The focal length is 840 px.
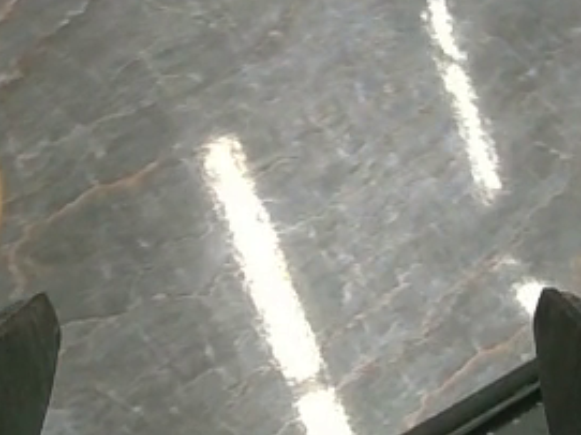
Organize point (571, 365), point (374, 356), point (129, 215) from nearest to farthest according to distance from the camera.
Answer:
1. point (571, 365)
2. point (129, 215)
3. point (374, 356)

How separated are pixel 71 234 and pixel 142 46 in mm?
93

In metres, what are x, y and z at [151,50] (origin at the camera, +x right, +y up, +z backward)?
(-0.065, 0.078, -0.393)

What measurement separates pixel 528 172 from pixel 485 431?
0.487 feet

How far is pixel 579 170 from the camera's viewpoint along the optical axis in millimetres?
490

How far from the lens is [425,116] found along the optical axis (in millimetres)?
449

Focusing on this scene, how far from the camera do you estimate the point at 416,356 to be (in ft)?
1.489

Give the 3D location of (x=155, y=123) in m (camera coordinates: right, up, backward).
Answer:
(-0.063, 0.044, -0.395)

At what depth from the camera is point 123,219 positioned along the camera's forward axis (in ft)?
1.284

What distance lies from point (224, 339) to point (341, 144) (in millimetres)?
115

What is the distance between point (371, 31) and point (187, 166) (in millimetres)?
121

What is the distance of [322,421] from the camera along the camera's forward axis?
0.434 m

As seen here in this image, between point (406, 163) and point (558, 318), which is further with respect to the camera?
point (406, 163)

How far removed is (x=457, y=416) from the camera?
0.468 m

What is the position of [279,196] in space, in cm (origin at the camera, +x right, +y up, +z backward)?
(-0.5, 1.1, -42.0)

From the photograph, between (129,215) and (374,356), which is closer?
(129,215)

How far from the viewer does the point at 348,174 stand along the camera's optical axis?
1.423ft

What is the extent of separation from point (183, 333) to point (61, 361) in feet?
0.189

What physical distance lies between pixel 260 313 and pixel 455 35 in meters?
0.184

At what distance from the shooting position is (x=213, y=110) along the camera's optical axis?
15.94 inches

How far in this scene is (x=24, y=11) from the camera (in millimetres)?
371

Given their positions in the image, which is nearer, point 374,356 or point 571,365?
point 571,365

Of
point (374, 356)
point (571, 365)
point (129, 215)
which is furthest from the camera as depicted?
point (374, 356)
